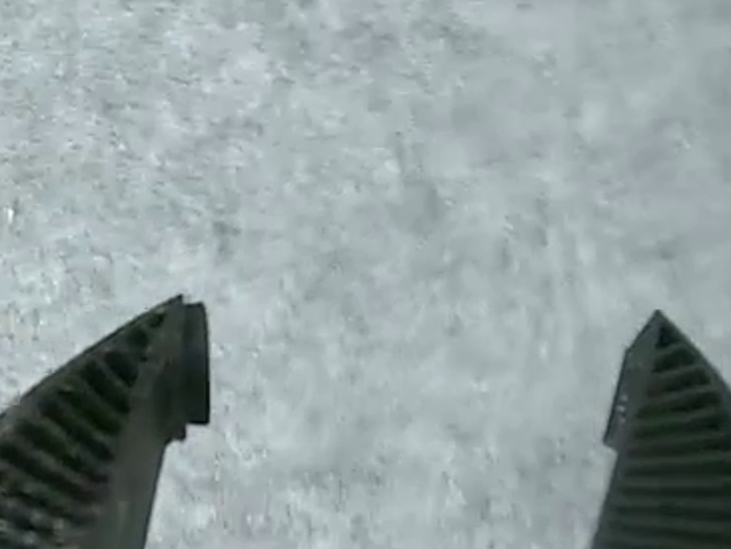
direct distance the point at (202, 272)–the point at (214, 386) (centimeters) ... 3.4
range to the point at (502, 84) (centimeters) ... 24.2
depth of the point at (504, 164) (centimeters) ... 24.7
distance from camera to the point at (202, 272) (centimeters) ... 25.4
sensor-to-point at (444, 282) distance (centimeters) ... 25.5
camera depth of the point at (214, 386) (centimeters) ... 26.2
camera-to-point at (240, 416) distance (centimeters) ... 26.4
